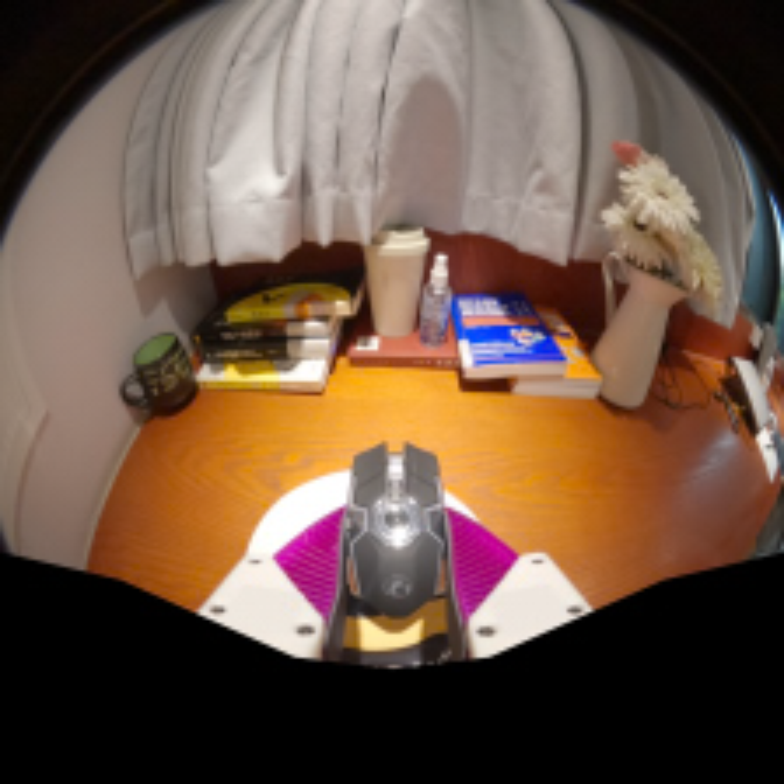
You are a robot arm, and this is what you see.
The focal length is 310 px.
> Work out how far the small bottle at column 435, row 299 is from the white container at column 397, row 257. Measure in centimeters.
7.7 cm
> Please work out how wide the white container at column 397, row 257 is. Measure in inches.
2.9 in
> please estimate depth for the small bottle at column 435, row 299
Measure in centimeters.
40.1 cm
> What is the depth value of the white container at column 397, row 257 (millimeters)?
375 mm
